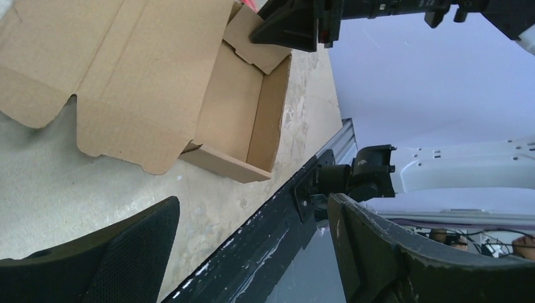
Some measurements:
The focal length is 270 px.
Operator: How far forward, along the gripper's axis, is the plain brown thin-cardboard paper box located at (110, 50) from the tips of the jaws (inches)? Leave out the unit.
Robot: 4.6
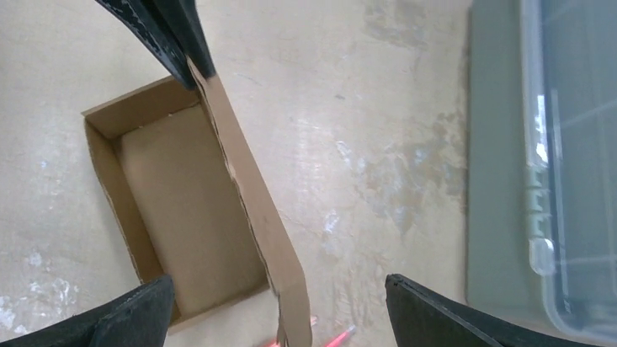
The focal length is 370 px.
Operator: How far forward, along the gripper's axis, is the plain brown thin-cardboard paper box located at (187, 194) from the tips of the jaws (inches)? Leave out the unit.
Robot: 5.9
